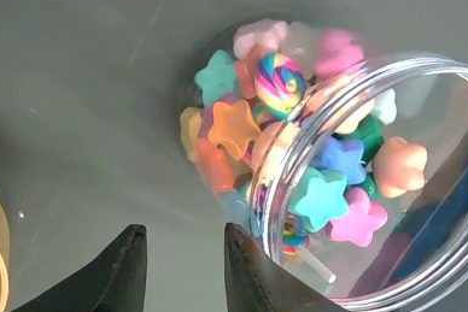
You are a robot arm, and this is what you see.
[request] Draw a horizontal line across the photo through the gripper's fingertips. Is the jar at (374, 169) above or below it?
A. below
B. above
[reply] B
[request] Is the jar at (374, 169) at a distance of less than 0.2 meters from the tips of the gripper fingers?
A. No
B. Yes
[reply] B
